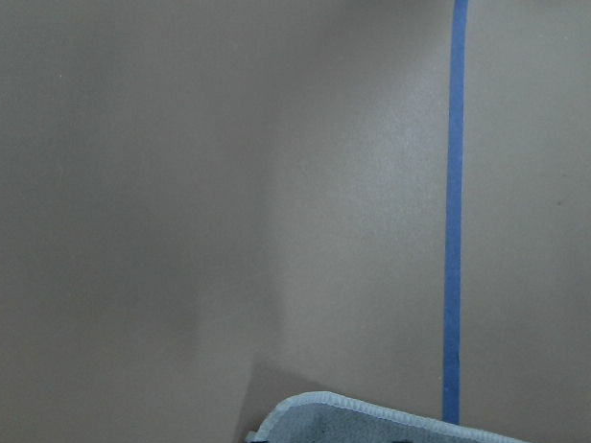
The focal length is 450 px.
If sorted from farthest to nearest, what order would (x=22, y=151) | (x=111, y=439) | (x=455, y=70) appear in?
(x=455, y=70) → (x=22, y=151) → (x=111, y=439)

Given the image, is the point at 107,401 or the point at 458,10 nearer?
the point at 107,401

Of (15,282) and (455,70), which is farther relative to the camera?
(455,70)

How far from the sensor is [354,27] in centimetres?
29.9

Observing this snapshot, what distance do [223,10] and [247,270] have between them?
6.60 inches

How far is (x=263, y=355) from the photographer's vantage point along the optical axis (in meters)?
0.23

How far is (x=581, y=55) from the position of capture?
1.078 feet

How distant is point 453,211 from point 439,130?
55 mm

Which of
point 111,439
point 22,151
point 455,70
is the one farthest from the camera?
point 455,70

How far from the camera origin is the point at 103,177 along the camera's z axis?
24.3 centimetres

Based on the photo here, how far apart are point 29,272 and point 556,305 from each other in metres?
0.30

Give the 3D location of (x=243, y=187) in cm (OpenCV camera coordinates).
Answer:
(-3.0, -2.0, 25.6)

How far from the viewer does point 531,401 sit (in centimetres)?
25.4

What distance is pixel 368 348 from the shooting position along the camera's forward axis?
0.804ft

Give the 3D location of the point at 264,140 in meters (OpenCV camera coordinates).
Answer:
(-0.019, -0.048, 0.266)

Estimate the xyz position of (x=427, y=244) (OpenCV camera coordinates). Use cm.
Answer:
(7.9, 1.4, 26.7)

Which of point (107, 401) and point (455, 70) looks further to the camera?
point (455, 70)

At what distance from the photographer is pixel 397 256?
26.2 cm

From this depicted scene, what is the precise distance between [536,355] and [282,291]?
0.16 m

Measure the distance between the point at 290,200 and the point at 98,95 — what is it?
125 millimetres

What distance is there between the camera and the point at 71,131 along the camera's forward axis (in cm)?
24.7

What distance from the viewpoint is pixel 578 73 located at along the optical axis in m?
0.32

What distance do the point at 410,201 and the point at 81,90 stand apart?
0.665ft
